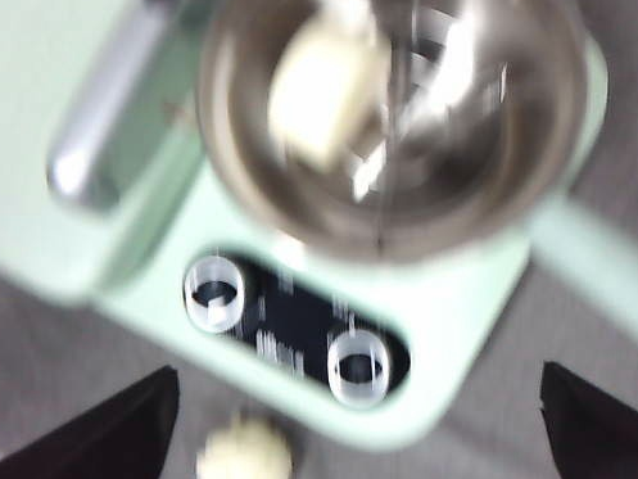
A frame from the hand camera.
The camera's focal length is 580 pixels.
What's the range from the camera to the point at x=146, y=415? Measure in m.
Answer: approximately 0.108m
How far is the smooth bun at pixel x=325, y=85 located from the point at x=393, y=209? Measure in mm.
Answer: approximately 59mm
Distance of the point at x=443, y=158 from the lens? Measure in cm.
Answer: approximately 24.6cm
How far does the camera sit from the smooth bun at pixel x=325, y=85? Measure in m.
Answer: approximately 0.242m
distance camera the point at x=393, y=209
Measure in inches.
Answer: approximately 9.6in
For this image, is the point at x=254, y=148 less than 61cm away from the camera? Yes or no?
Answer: yes
